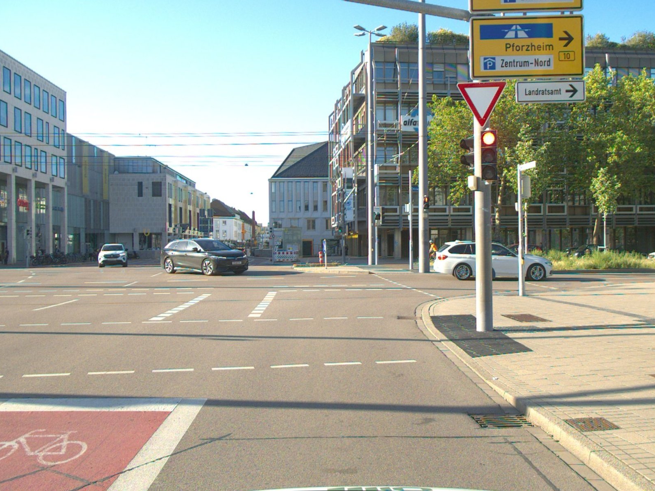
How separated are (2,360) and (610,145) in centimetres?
5380

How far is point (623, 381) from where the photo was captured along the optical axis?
6.90m

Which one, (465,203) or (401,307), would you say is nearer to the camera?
(401,307)

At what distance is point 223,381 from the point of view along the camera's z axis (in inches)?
288

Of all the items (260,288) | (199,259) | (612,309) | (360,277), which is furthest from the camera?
(199,259)

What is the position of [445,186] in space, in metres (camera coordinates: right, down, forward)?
(12.12, -5.77, 67.45)

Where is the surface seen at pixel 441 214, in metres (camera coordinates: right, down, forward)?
(11.67, -3.02, 67.24)

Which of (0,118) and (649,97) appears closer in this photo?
(649,97)

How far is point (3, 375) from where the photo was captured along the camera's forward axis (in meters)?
7.65

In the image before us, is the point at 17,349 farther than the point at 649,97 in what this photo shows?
No

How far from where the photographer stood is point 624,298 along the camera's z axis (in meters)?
16.3

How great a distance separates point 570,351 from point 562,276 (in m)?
19.0

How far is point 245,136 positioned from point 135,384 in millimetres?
27838

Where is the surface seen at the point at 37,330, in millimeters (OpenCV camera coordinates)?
(-4913, 1372, 11361)

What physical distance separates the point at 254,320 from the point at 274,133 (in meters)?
22.0

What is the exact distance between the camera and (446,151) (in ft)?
188

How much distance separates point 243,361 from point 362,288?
12855mm

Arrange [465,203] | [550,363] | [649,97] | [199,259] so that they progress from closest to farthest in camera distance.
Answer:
[550,363] → [199,259] → [649,97] → [465,203]

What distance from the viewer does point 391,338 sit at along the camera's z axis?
10.4m

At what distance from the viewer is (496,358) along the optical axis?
858cm

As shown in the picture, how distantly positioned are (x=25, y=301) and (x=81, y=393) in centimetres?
1209

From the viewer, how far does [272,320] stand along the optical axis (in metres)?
12.9

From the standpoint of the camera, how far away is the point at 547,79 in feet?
36.6
